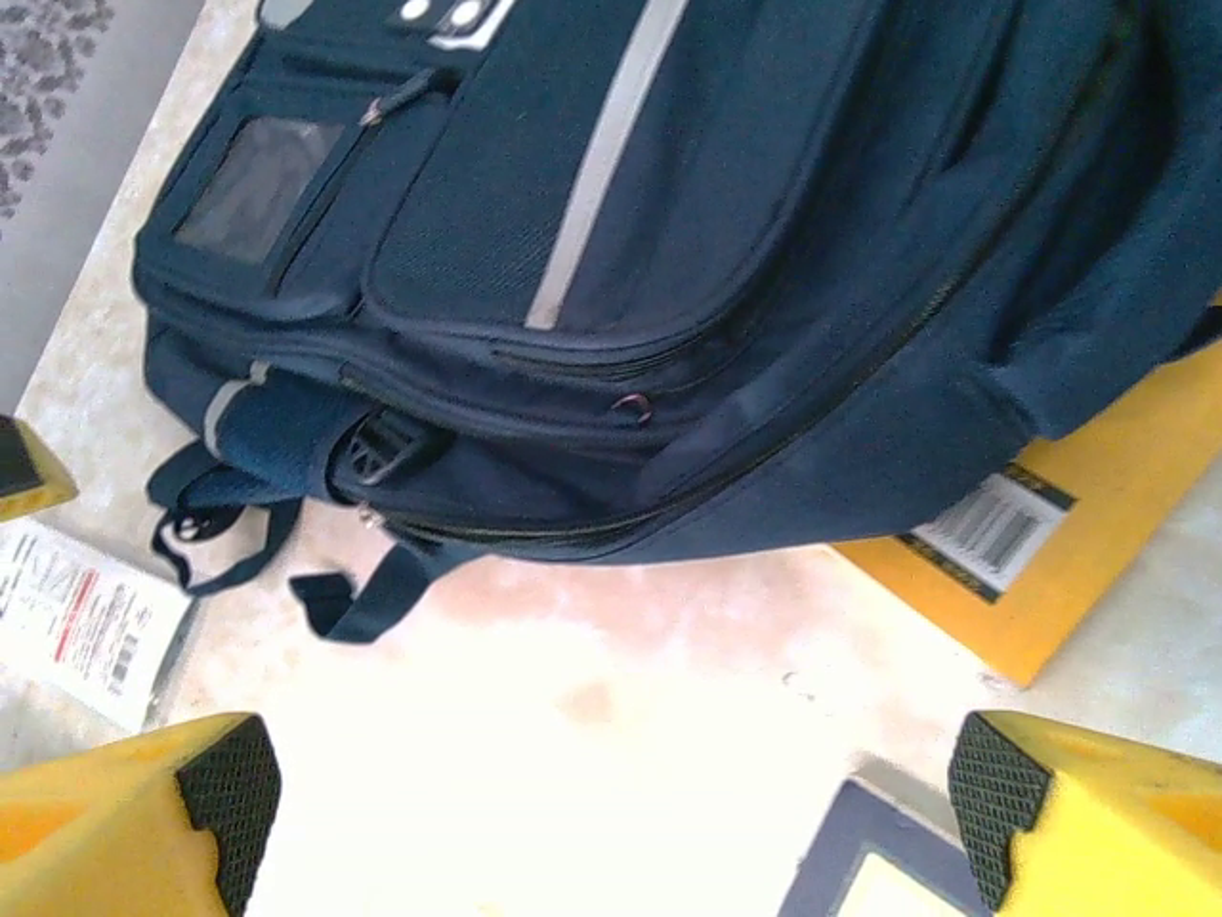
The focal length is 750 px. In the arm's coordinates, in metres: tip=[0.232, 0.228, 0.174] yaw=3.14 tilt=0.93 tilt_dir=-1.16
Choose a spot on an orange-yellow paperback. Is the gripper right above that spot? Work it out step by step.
Orange-yellow paperback: pixel (1089, 516)
Going straight down, the gripper lands at: (867, 753)
Error right in the picture ≈ 0.072 m
Error up in the picture ≈ 0.061 m
Picture right, in the arm's axes = (cos(yaw), sin(yaw)) = (cos(3.14), sin(3.14)) = (-1.000, 0.002)
Picture up, in the arm's axes = (-sin(yaw), cos(yaw)) = (-0.002, -1.000)
Move = error right × picture right + error up × picture up = 0.072 × (-1.000, 0.002) + 0.061 × (-0.002, -1.000) = (-0.072, -0.061) m
New position = tip + move = (0.232, 0.228) + (-0.072, -0.061) = (0.160, 0.167) m
Distance to move = √((-0.072)² + (-0.061)²) = 0.094 m
Lined up (within 0.02 m)? 0.094 ≥ 0.02, so no
